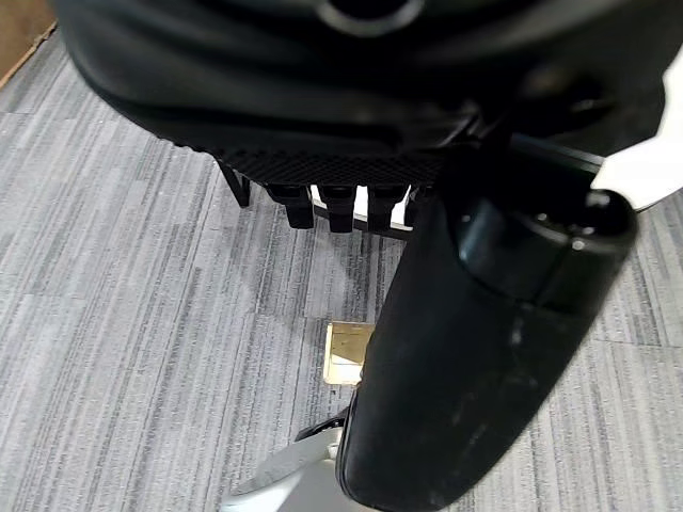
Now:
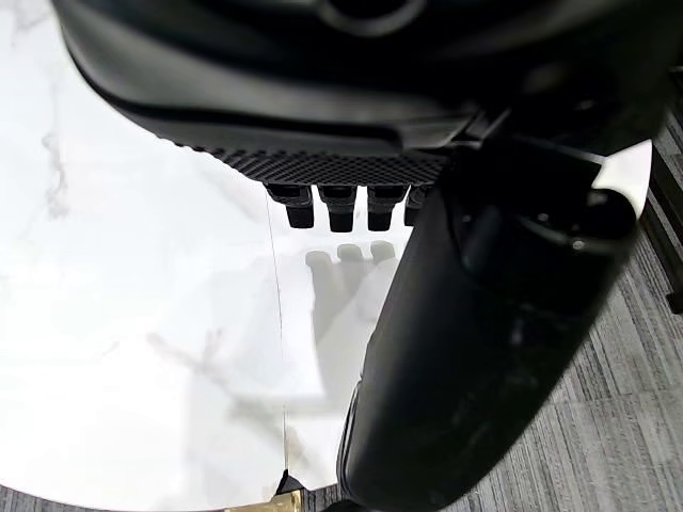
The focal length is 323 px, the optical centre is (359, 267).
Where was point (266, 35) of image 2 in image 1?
on the gripper
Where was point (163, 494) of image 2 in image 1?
hidden
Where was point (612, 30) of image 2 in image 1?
on the gripper
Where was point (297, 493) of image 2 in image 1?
hidden
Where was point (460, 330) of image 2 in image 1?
on the gripper
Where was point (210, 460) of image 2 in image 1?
hidden
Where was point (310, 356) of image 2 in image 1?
hidden
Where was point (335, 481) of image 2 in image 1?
hidden
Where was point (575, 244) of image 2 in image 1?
on the gripper
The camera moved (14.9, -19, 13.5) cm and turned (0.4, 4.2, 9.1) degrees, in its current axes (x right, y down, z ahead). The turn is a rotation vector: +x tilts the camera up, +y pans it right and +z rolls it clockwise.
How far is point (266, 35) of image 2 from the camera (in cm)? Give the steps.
Same point in image 1: it moves with the camera, so can't triangulate
Depth ≈ 4.1 cm
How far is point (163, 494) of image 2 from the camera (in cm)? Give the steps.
Same point in image 1: hidden, so can't triangulate
Depth ≈ 19.1 cm
